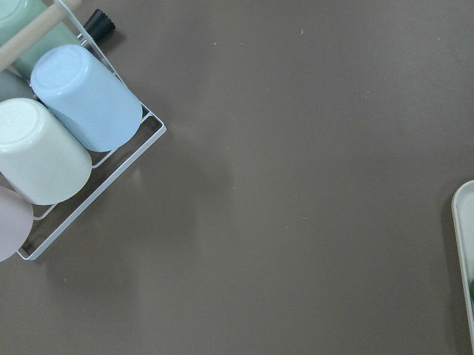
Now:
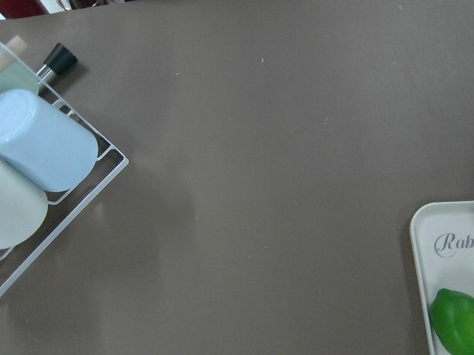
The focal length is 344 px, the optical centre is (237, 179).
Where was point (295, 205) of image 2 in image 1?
[333, 177]
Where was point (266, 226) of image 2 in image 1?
[304, 197]
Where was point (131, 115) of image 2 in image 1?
[169, 82]
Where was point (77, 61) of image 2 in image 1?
[114, 27]
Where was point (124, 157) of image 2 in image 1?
[162, 125]
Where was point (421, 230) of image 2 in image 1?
[462, 207]
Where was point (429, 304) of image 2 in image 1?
[470, 280]
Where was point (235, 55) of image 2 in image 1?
[275, 25]
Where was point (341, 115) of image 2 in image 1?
[382, 88]
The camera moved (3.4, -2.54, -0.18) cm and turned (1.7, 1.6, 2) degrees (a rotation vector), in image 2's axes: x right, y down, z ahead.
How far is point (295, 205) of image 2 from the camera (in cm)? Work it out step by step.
Same point in image 1: (333, 177)
Lens distortion: small
Corrected for the turn = (333, 177) rotated by (-1.7, -1.6, -2) degrees = (323, 184)
Disparity in x = 323 - 295 = 28 px
Pixels from centre = 323 - 237 = 86 px
Depth = (focal length * move right - pixels from centre * move ahead) / disparity = (344 * 3.4 - 86 * (-0.18)) / 28 = (1169.6 - (-15.48)) / 28 = 1185.08 / 28 = 42.3 cm
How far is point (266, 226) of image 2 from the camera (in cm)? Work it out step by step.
Same point in image 1: (304, 197)
Lens distortion: small
Corrected for the turn = (304, 197) rotated by (-1.7, -1.6, -2) degrees = (295, 205)
Disparity in x = 295 - 266 = 29 px
Pixels from centre = 295 - 237 = 58 px
Depth = (focal length * move right - pixels from centre * move ahead) / disparity = (344 * 3.4 - 58 * (-0.18)) / 29 = (1169.6 - (-10.44)) / 29 = 1180.04 / 29 = 40.7 cm
